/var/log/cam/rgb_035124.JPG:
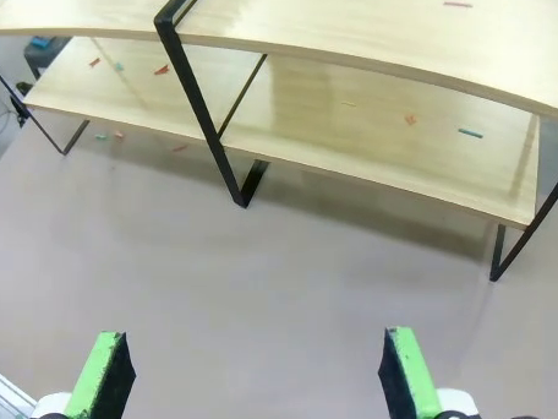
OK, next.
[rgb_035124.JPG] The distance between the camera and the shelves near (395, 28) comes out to 14 inches.
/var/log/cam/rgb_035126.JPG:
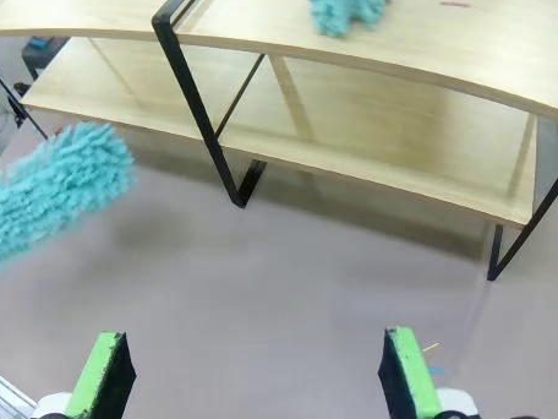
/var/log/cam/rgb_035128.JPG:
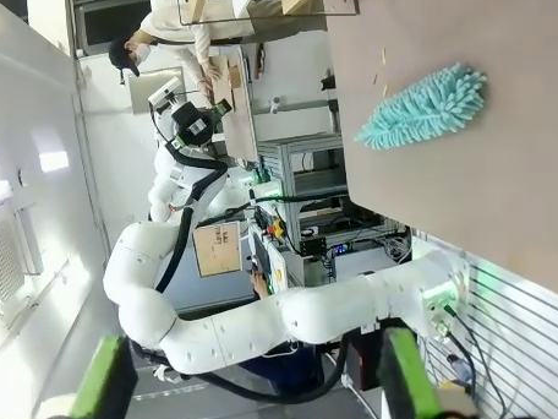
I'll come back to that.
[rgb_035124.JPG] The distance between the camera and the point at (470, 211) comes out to 18 inches.
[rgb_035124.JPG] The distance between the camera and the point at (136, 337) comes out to 24 inches.
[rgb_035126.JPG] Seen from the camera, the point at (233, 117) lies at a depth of 22 inches.
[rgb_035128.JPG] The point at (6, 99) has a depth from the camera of 129 inches.
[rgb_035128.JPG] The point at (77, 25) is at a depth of 218 inches.
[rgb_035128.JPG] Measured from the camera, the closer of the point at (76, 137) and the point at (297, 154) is the point at (297, 154).
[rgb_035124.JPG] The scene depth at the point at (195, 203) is 28 inches.
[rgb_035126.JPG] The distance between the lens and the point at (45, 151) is 19 inches.
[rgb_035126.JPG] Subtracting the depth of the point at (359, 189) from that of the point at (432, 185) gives -8 inches.
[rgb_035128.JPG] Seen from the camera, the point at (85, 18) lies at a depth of 220 inches.
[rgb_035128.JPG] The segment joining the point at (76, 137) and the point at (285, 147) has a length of 161 inches.
